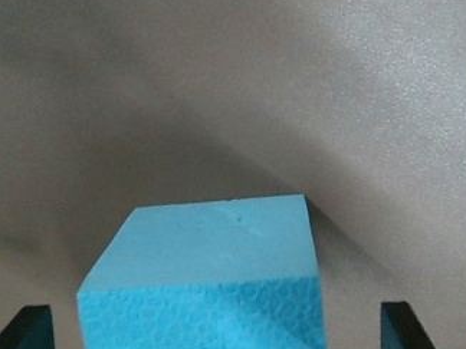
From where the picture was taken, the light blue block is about 130 mm away.
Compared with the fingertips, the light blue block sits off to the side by 2 mm to the left.
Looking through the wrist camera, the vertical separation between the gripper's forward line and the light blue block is 19 mm up.
